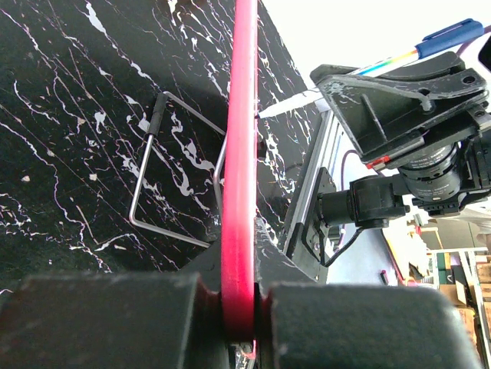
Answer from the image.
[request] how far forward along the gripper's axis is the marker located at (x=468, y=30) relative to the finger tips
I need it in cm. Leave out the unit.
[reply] 13.3
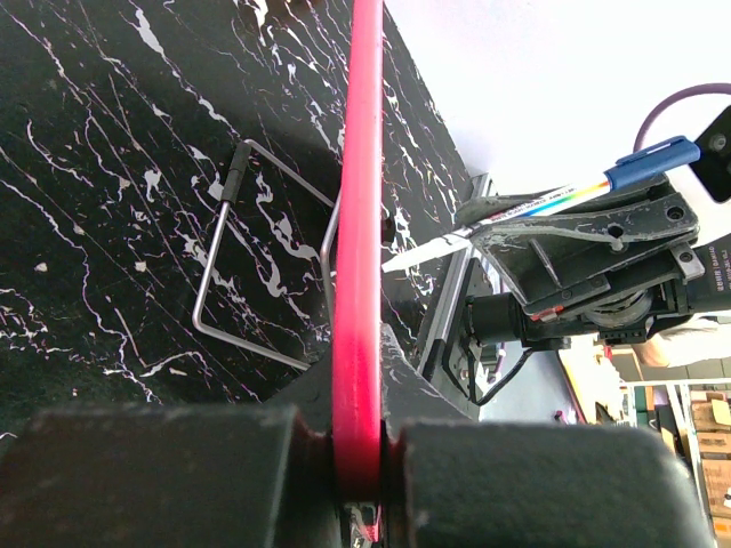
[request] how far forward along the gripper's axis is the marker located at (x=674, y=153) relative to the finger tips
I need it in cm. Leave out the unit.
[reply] 10.1
